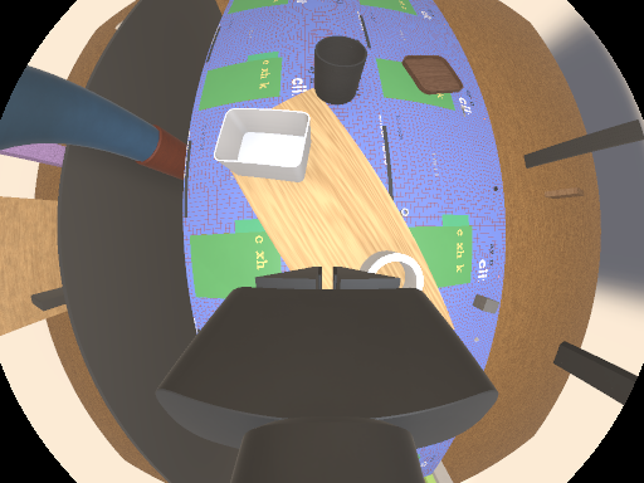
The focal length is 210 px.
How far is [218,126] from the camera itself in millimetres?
330

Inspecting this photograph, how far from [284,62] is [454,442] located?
3.17 m

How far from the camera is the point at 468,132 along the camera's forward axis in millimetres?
344

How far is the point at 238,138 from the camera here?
1.025 feet

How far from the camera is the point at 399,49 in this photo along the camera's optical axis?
329mm

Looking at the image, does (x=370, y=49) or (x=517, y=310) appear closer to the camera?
(x=370, y=49)

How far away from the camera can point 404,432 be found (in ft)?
0.10

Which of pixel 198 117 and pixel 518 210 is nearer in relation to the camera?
pixel 198 117

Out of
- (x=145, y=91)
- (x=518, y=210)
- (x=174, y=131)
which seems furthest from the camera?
(x=518, y=210)

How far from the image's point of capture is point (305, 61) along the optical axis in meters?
0.33

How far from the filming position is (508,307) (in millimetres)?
1197

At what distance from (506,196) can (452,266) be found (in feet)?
4.67

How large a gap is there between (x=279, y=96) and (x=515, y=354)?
250.5 cm

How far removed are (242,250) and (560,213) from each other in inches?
107.20

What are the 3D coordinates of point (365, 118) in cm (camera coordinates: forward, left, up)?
(33.7, -7.8, 22.1)

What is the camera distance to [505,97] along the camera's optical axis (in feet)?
3.64

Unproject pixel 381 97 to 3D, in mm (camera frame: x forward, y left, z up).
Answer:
(336, -115, 277)
